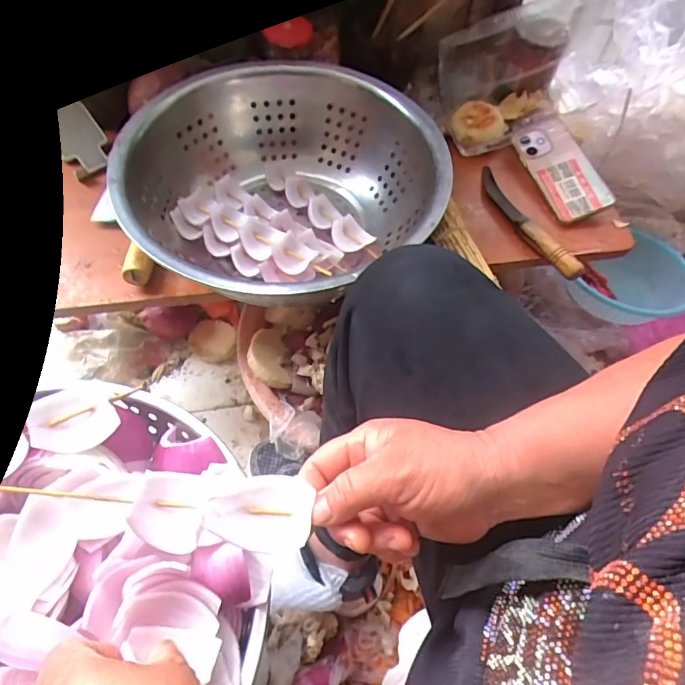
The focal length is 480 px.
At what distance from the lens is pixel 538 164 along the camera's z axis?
731 mm

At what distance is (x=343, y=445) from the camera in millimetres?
299

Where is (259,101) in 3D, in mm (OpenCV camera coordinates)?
(-109, -315, 633)

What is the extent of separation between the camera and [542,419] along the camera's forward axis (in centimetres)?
29.3

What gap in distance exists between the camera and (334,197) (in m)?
0.666

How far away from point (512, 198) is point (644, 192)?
0.418m

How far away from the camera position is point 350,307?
1.246ft

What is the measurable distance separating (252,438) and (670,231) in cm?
89.4

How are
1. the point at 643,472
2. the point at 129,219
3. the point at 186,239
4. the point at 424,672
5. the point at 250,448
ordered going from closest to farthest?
the point at 643,472 → the point at 424,672 → the point at 129,219 → the point at 186,239 → the point at 250,448

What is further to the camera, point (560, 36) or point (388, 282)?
point (560, 36)

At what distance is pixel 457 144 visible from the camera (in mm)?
746

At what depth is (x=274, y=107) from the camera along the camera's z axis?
0.639 metres

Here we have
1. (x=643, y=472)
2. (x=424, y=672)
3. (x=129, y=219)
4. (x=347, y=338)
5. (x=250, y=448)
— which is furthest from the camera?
(x=250, y=448)

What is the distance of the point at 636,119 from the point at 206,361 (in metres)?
0.876

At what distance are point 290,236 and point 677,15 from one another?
0.832 metres

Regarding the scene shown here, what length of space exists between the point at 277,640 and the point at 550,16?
38.62 inches

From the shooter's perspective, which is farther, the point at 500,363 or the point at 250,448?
the point at 250,448

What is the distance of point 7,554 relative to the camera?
12.55 inches

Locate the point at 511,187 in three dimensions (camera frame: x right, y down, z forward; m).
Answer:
(0.257, -0.235, 0.735)

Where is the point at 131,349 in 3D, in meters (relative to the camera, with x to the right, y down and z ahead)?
(-0.349, 0.012, 0.801)

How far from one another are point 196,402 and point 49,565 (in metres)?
0.498

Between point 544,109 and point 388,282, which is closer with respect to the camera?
point 388,282

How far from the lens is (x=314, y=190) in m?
0.652
